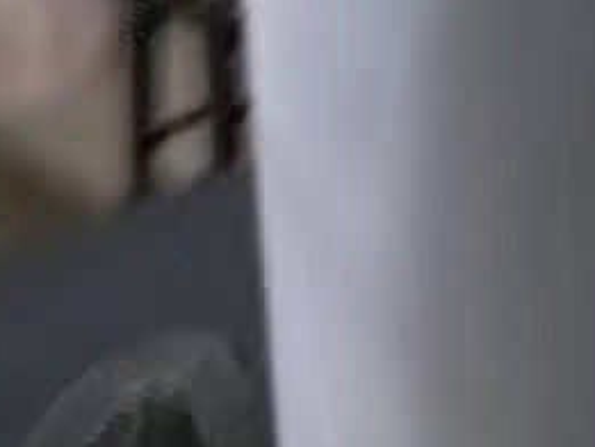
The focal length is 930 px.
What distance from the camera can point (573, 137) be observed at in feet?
0.156

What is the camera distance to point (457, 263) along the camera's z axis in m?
0.052

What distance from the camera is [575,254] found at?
0.050m

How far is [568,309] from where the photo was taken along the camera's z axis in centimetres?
5.1

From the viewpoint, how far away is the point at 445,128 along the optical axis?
0.050 metres

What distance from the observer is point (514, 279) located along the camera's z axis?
0.051 metres

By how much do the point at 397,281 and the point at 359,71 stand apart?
0.013 meters

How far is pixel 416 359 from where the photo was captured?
0.183ft

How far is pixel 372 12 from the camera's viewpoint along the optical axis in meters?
0.049

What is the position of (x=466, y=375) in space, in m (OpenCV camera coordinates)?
(0.010, 0.009, 0.055)

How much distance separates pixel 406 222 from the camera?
0.173 ft

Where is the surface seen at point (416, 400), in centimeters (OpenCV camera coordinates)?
(0.7, 1.1, 5.7)

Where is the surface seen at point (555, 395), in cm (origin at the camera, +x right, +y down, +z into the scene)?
(1.5, 1.0, 5.3)
